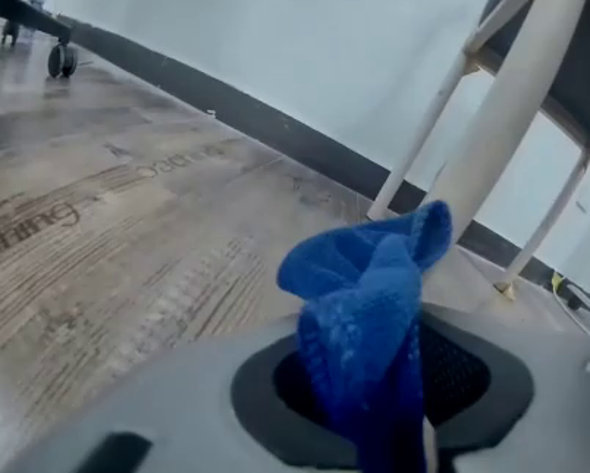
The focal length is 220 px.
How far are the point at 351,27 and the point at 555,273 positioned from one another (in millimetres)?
1006

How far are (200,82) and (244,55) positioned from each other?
132 millimetres

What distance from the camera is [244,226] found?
25.0 centimetres

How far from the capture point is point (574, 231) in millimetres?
376

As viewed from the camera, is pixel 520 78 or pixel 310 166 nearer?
pixel 520 78

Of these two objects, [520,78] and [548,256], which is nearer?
[520,78]

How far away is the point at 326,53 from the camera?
395mm

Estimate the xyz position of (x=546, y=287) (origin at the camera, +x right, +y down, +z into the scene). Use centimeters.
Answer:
(80.7, 22.3, 43.6)

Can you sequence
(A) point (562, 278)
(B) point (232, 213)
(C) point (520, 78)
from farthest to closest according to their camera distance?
(A) point (562, 278) → (B) point (232, 213) → (C) point (520, 78)

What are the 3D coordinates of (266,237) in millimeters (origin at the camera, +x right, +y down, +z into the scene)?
(-31, 1, 250)

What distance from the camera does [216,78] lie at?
48.1 cm

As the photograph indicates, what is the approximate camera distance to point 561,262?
0.440 metres

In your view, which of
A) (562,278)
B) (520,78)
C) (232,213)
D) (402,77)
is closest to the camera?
(520,78)

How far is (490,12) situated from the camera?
0.519ft

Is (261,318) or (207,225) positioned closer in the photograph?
(261,318)

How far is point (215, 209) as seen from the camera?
25.3 cm

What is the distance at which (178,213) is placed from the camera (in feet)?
0.731

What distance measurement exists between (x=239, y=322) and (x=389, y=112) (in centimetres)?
48.9

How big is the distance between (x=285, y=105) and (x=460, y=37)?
1.484 ft

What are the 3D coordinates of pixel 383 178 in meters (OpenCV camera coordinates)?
(0.205, -0.136, 0.478)

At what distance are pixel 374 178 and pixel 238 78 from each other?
0.414 metres

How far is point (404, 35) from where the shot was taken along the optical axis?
1.069 feet

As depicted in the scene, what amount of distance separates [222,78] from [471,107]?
621mm
